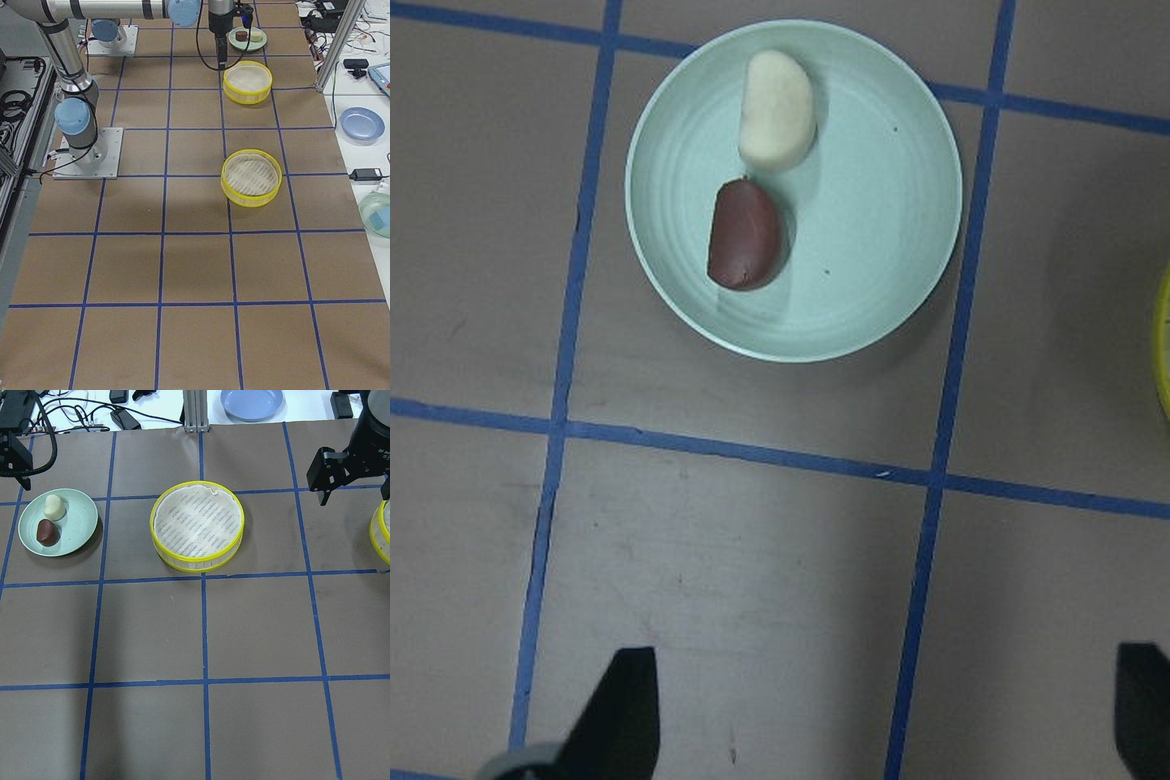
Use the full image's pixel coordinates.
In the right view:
I'd like the distance from the camera to the brown bun at (746, 233). I need it in cm. Just the number.
Answer:
43.0
I need the width of the brown bun at (746, 233). I need it in cm. Just the number.
Answer:
4.1
Work out how long the brown bun at (746, 233) is. I need it in cm. Just the number.
Answer:
6.2
